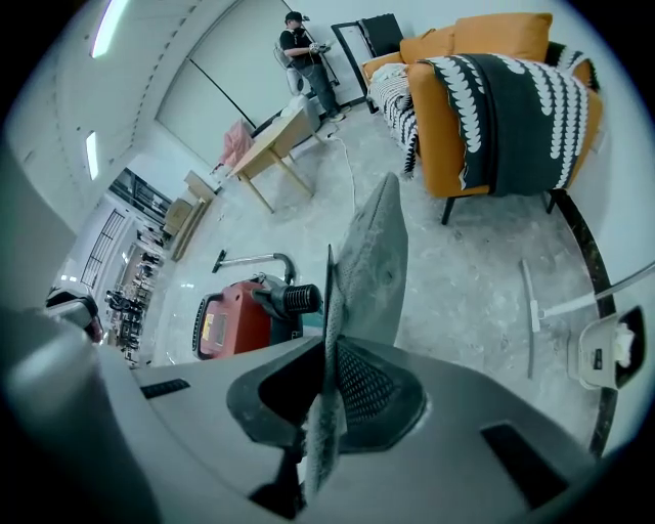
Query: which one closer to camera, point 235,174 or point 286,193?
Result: point 235,174
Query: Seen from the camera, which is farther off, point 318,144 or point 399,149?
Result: point 318,144
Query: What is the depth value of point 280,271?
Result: 89.1cm
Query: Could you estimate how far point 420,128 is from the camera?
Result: 29.5cm
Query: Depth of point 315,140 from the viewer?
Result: 165.8cm
